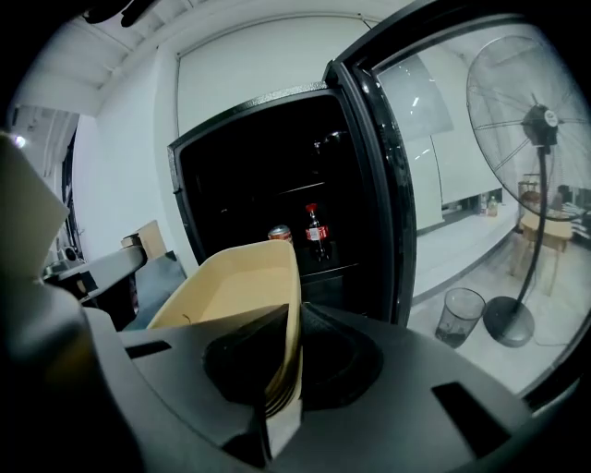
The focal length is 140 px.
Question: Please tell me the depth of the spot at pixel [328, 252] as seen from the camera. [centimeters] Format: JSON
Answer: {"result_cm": 38.6}

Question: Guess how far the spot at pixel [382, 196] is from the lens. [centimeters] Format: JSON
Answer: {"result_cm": 15.9}

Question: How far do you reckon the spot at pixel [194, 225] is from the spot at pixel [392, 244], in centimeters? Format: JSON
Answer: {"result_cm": 34.8}

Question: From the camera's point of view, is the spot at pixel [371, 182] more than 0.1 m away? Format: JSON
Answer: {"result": true}

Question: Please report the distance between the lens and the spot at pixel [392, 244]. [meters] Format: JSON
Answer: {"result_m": 0.170}

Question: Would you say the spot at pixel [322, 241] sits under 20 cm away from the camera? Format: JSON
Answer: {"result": false}

